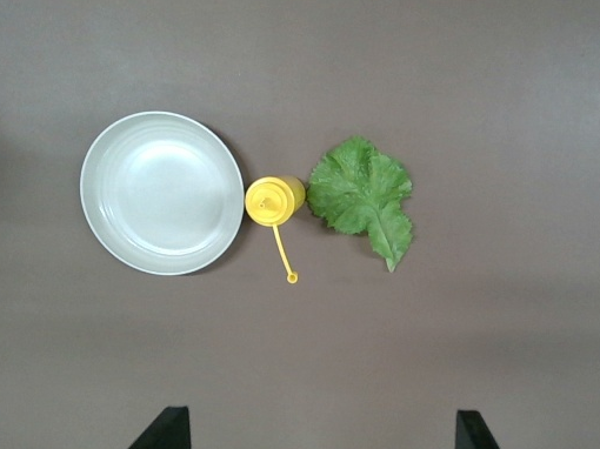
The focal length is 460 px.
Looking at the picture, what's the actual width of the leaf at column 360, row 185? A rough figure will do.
About 14 cm
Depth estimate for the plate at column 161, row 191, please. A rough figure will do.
About 57 cm
